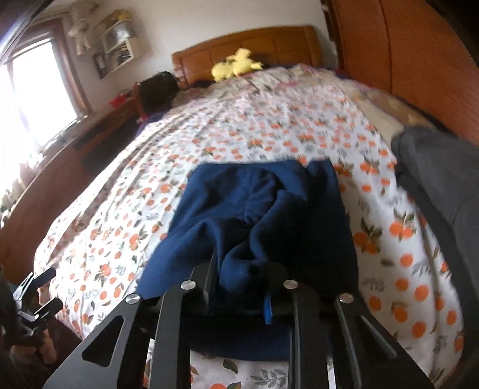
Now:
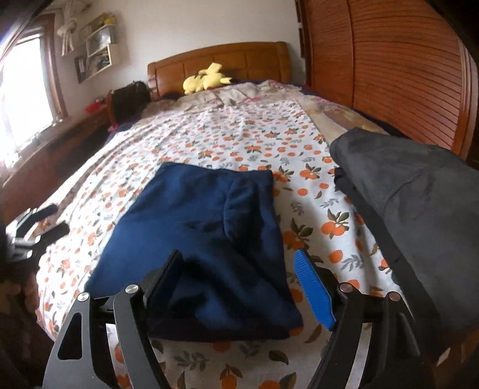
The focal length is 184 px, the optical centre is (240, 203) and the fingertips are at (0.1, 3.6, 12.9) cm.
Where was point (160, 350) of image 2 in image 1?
[234, 370]
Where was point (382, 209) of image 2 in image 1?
[452, 215]
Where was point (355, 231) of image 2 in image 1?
[421, 233]
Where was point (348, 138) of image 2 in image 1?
[413, 136]
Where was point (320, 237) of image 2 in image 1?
[389, 238]
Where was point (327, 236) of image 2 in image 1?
[395, 238]
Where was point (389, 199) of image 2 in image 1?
[460, 207]
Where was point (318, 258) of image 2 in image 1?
[390, 262]
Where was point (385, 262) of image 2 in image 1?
[445, 267]
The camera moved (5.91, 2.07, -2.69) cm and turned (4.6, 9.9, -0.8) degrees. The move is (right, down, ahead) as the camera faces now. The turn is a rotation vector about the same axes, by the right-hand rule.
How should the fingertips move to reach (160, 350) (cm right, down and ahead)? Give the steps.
Same point in image 1: (234, 370)
Lens distortion: too large to triangulate
Estimated depth ≈ 14.3 cm
Right of the camera ≈ -8.9 cm
Down from the camera ≈ 16.5 cm
From the fingertips = (right, down, depth) - fingertips = (-8.9, 16.5, 14.3) - (0.1, 3.6, 12.9) = (-9.0, 12.9, 1.4) cm
Between the fingers? no
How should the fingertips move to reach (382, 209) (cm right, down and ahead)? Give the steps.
Same point in image 1: (452, 215)
Lens distortion: too large to triangulate
Estimated depth ≈ 16.4 cm
Right of the camera ≈ 16.3 cm
Down from the camera ≈ 0.6 cm
From the fingertips = (right, down, depth) - fingertips = (16.3, 0.6, 16.4) - (0.1, 3.6, 12.9) = (16.2, -3.0, 3.5) cm
Between the fingers? no
